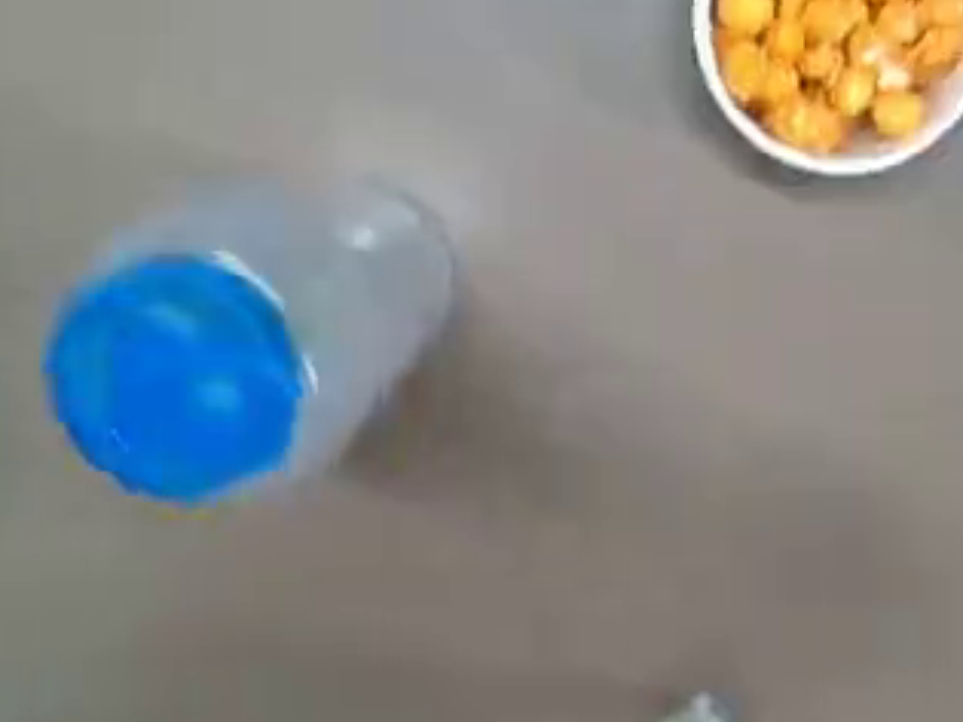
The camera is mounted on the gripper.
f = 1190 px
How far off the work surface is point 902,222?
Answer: Its height is 0.0 inches.
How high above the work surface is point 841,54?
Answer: Its height is 2.2 inches.
